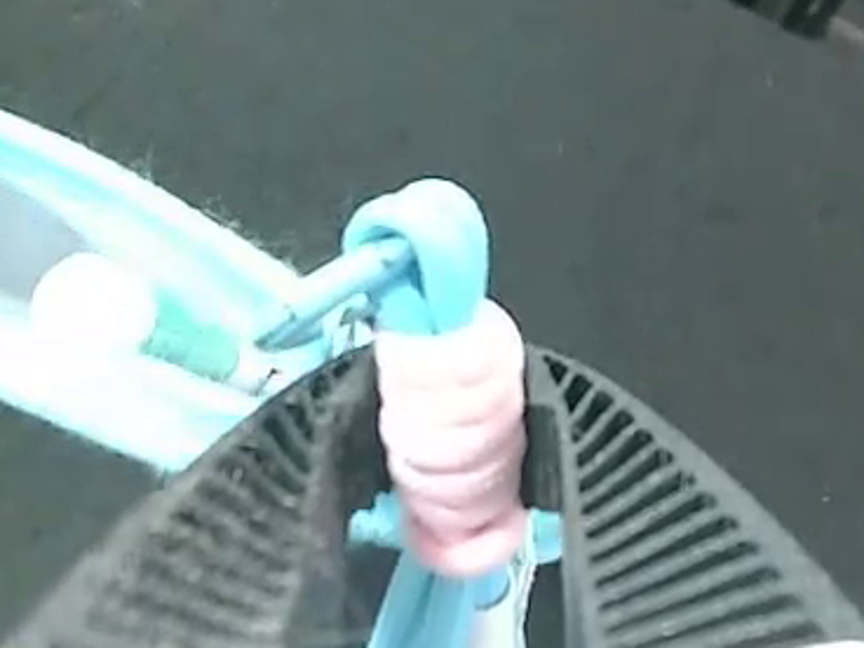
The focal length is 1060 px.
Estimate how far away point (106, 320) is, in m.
0.178
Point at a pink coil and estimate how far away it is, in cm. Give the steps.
Position in the image: (451, 388)
Opposite edges: (383, 441), (524, 437)
Apparent span = sqrt((524 - 383)^2 + (441 - 437)^2) = 141 px
Physical span ≈ 1.6 cm
Depth = focal length * physical span / apparent span = 1060 * 1.6 / 141 = 12.0 cm
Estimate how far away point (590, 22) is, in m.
0.470
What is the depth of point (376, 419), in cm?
12.3
